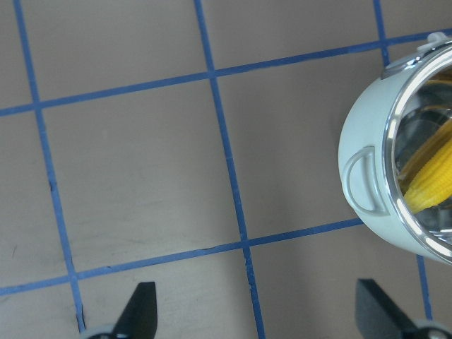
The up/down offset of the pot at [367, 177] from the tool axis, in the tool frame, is 0.031 meters up.
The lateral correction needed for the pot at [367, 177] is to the right.
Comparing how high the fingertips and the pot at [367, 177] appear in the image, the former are lower.
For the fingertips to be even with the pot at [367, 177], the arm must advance 0.187 meters.
